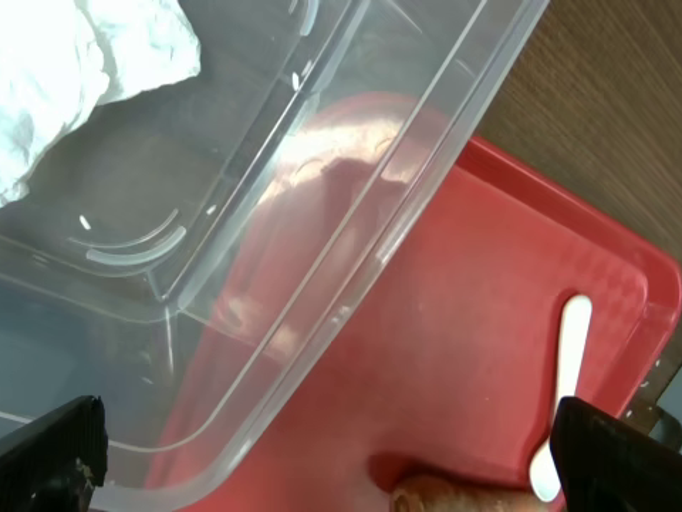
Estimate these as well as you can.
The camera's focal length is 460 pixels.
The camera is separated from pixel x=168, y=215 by 18.4 centimetres.
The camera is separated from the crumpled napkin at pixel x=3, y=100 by 13.0 centimetres.
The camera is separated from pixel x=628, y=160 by 27.3 centimetres.
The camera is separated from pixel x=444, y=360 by 26.7 centimetres.
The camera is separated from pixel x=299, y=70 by 18.5 centimetres.
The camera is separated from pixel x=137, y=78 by 15.0 centimetres.
